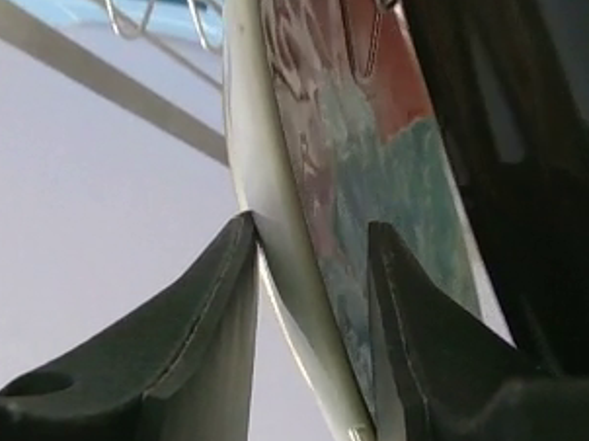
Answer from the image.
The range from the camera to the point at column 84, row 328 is 54 cm.
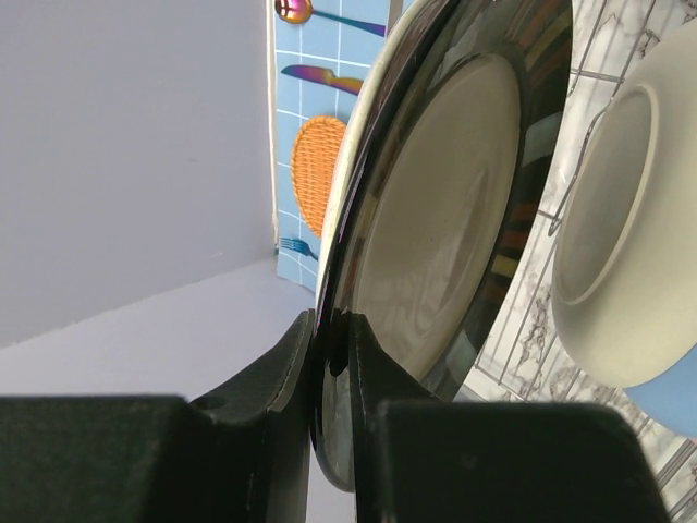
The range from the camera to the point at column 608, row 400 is 39 cm.
